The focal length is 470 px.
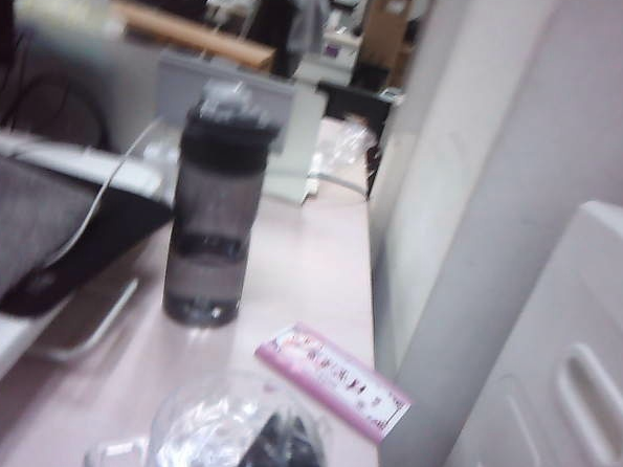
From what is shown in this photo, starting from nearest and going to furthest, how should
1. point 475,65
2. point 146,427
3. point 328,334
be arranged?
point 146,427 → point 328,334 → point 475,65

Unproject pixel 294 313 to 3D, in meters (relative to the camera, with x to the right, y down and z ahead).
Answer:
(-0.016, 0.078, 0.461)

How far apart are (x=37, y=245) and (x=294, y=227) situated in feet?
1.042

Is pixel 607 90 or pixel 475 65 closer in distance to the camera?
pixel 607 90

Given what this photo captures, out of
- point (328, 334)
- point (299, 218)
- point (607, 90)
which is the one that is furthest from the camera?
point (299, 218)

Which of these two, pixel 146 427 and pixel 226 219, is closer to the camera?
pixel 146 427

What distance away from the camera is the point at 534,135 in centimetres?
38.5

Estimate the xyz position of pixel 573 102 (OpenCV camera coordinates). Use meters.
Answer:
(0.208, -0.105, 0.374)

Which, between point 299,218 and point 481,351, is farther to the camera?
point 299,218

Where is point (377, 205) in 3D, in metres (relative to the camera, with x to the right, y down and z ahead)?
(0.106, -0.045, 0.760)

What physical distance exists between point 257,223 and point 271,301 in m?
0.154

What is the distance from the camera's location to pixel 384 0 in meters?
2.206

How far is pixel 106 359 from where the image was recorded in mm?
367

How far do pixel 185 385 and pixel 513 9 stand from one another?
439 mm

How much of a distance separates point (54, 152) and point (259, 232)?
0.759 ft

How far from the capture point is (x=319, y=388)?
1.246 ft

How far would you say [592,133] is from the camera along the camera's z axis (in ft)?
1.251

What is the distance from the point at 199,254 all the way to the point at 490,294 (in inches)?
10.49

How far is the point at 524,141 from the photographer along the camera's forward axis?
0.388 meters

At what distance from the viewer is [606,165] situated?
39.1 cm

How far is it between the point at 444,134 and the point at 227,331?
328 mm

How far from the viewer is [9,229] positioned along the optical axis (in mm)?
345

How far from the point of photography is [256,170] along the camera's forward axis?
0.375 meters
